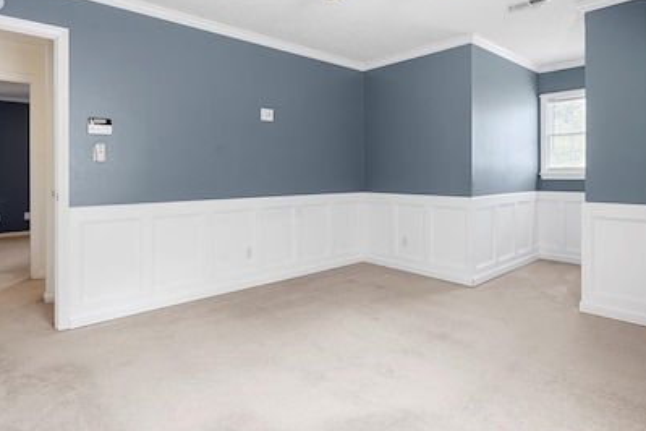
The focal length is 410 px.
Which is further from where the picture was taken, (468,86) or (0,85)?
(0,85)

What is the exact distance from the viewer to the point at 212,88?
13.3 ft

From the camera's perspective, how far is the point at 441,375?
2.48 meters

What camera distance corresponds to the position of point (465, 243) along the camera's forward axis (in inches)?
172

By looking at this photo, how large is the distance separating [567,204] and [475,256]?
6.28ft

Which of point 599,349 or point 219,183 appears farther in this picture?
point 219,183

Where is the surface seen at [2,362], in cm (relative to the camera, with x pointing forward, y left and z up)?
(288, 198, -88)

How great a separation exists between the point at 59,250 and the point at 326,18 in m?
2.96

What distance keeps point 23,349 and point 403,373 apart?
254 centimetres

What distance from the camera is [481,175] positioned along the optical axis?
173 inches

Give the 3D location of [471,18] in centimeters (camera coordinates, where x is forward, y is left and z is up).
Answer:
(363, -144, 189)

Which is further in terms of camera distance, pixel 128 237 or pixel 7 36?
pixel 7 36

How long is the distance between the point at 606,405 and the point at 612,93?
96.2 inches

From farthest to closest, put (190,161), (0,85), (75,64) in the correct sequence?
(0,85)
(190,161)
(75,64)

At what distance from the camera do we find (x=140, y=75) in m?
3.60

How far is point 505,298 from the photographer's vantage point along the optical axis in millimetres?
3836

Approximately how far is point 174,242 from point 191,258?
23 centimetres

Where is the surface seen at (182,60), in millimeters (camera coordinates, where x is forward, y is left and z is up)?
(3821, 1292, 1463)

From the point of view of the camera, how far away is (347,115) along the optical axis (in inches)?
207

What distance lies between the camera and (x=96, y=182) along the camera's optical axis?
3492 mm

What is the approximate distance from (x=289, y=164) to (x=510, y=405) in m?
3.33

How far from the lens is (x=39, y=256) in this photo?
4.96 metres

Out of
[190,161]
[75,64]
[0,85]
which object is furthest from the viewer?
[0,85]
